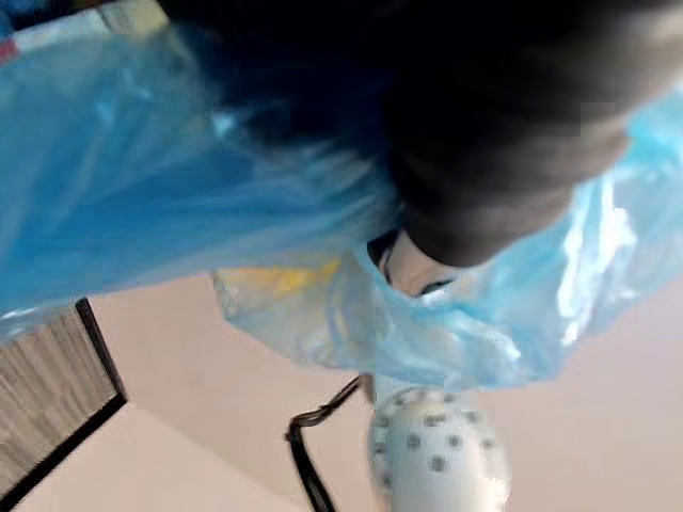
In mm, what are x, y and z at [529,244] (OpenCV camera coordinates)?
(61, -7, 110)

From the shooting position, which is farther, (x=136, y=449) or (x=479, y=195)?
(x=136, y=449)

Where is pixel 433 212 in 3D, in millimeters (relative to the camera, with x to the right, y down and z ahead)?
(18, -11, 71)

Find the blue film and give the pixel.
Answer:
(161,204)

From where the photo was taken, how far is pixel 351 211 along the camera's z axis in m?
0.09

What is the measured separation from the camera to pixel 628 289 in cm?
15.1

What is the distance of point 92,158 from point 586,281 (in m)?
0.18

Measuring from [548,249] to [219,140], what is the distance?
111 millimetres

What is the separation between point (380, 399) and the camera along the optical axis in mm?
125

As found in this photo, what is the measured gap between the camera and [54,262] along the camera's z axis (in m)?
0.10

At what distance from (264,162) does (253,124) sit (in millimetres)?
10

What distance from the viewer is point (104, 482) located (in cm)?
84.1

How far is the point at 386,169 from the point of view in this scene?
0.08 m

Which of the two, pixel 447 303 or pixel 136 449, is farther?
pixel 136 449

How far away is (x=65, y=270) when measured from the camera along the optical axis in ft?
0.34

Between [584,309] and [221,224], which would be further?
[584,309]

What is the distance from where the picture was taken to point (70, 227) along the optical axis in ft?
0.33
